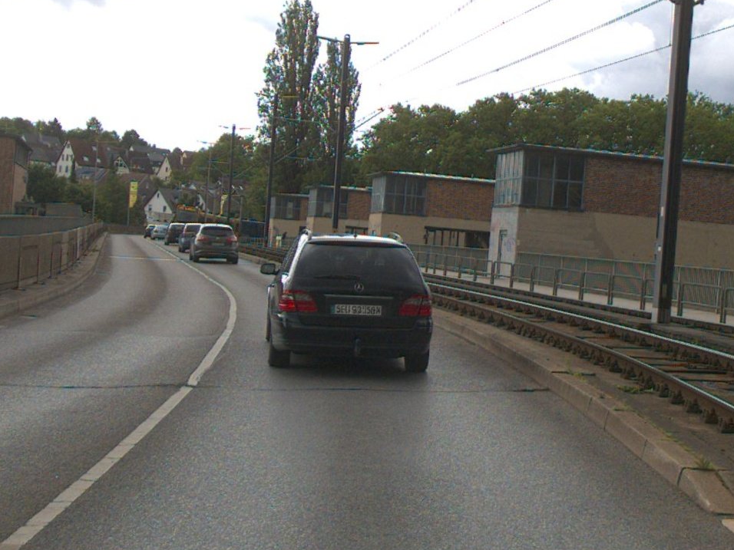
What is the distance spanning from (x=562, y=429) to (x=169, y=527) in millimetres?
4190

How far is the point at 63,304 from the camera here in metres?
20.9

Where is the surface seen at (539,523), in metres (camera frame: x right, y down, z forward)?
(0.94, 1.29, 6.77)

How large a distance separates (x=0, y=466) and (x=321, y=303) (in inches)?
199

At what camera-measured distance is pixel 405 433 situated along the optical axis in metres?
9.45

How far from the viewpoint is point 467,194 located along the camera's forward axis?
79689 mm

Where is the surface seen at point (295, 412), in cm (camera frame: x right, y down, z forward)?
(-60, 111, 1059)

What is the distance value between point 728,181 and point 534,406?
149ft

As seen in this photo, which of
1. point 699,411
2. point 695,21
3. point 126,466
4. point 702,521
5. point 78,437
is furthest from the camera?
point 695,21

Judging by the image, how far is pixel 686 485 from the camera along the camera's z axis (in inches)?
307

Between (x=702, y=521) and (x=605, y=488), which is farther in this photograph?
(x=605, y=488)

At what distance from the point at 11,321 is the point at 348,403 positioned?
782 cm

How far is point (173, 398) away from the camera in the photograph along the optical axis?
10.9m

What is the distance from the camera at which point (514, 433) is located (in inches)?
381

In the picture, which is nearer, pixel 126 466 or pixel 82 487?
pixel 82 487

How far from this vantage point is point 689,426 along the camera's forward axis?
409 inches

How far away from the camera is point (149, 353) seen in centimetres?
1433

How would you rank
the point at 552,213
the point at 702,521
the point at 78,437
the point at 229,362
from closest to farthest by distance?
the point at 702,521 → the point at 78,437 → the point at 229,362 → the point at 552,213

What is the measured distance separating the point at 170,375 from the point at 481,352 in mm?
4784

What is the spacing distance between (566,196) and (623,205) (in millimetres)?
2530

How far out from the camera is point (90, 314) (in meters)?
19.3

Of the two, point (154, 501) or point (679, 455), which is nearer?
point (154, 501)

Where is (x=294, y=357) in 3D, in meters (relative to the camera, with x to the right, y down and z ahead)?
(-0.77, 0.85, 13.40)
